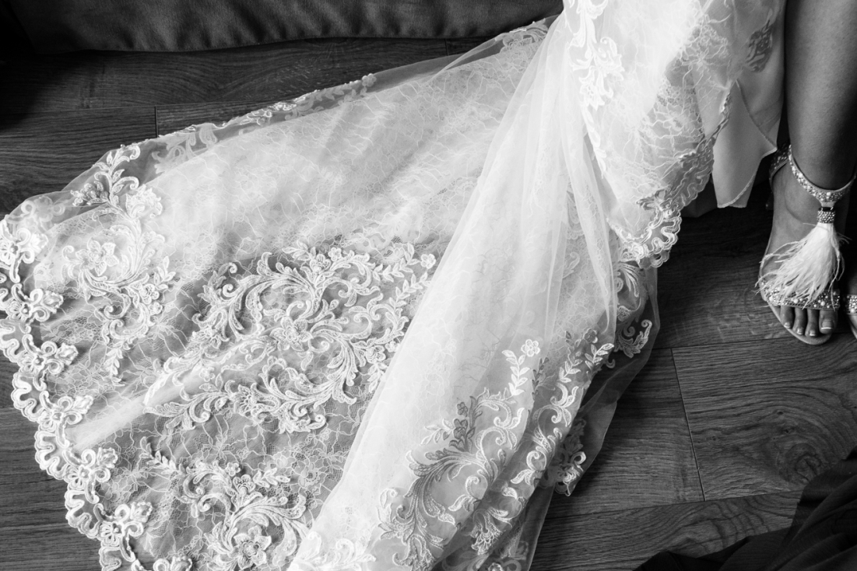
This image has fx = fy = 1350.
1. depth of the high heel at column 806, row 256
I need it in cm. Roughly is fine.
That's 133 centimetres.
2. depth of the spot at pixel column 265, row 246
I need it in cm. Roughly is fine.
That's 133 centimetres.
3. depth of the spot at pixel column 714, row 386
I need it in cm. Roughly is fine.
That's 136 centimetres.
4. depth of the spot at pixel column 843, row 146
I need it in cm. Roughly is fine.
That's 126 centimetres.
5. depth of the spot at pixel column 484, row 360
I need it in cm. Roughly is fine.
That's 124 centimetres.
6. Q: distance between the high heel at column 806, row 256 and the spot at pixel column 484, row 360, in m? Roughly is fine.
Around 0.34 metres.
